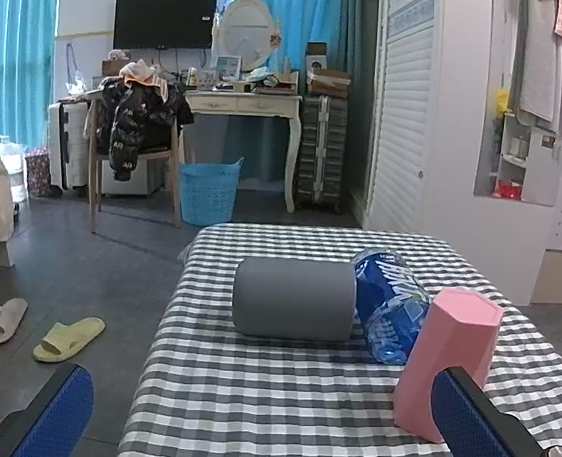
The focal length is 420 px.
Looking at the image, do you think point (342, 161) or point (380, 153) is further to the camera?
point (342, 161)

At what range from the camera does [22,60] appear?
8.960 feet

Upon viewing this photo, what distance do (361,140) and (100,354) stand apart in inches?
79.32

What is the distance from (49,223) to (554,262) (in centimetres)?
255.5

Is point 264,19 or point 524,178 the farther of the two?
point 264,19

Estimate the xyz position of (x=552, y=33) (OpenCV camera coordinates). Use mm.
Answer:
(971, -707, 1124)

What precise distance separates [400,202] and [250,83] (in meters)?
1.296

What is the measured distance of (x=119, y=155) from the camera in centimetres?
172.6

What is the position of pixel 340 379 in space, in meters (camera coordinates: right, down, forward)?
(0.048, 0.121, 0.315)

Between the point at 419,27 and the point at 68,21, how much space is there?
8.484 ft

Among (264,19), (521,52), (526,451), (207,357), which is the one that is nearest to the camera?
(526,451)

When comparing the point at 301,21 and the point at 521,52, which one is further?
the point at 301,21

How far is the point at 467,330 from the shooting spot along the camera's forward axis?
0.760 feet

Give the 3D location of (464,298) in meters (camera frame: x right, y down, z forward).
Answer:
(0.125, 0.046, 0.260)

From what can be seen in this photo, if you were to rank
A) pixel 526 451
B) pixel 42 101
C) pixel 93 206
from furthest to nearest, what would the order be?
1. pixel 42 101
2. pixel 93 206
3. pixel 526 451

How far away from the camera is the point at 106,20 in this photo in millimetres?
2596

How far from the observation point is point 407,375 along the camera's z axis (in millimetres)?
270

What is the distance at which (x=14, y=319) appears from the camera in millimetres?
1136

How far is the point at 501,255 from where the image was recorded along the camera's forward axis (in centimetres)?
145.5

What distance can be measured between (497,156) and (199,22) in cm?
213.5

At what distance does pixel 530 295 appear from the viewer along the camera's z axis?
152.2 centimetres

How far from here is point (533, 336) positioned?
0.381 metres

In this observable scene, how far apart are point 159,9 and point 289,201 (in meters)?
1.636
